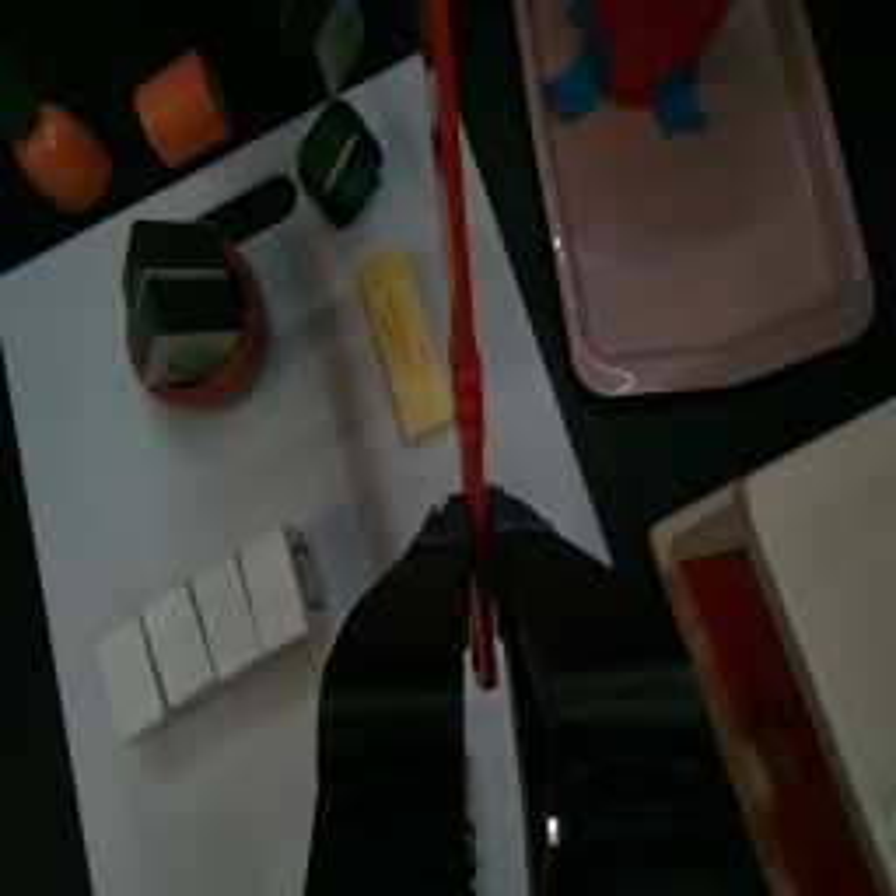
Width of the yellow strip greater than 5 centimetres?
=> no
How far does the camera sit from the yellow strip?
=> around 27.1 centimetres
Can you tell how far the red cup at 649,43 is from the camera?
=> around 25.6 centimetres
